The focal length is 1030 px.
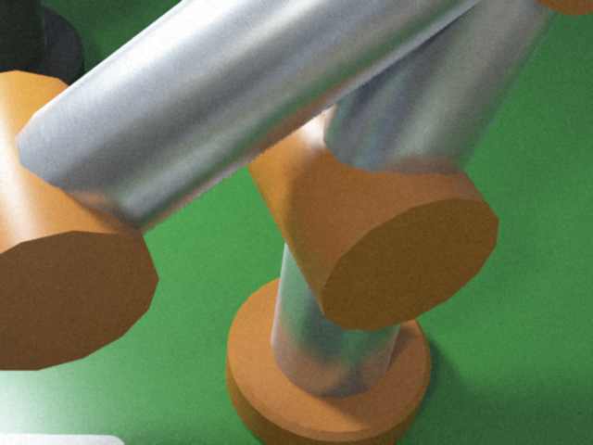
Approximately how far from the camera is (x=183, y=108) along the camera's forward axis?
41.7 cm

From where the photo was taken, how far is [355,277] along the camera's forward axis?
0.48 metres

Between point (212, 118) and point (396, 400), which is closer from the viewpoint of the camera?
point (212, 118)

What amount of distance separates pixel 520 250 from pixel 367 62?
1.192 feet

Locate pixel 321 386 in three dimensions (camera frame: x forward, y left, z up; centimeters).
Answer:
(59.3, -1.5, -9.5)

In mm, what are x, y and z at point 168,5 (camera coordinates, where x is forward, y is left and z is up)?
(888, 111, 188)

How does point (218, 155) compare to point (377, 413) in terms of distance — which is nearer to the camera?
point (218, 155)

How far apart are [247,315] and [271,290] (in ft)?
0.08

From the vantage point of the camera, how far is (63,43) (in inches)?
30.97

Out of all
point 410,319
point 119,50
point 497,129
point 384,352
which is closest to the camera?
point 119,50

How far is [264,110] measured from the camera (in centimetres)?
41.8

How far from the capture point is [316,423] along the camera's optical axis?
1.934 feet

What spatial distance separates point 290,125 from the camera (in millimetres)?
432

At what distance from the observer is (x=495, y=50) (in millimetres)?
424

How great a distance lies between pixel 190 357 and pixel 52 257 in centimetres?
23.8

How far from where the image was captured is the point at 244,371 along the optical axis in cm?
60.8

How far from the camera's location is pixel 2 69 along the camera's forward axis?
2.443ft

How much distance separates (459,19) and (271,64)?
0.259ft

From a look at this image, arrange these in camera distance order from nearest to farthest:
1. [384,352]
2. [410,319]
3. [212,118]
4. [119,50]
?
1. [212,118]
2. [119,50]
3. [410,319]
4. [384,352]

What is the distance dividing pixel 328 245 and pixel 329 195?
0.02 metres

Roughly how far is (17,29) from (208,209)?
0.19 metres

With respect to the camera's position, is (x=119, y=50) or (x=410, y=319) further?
(x=410, y=319)

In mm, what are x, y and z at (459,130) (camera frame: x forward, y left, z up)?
(454, -72, 41)
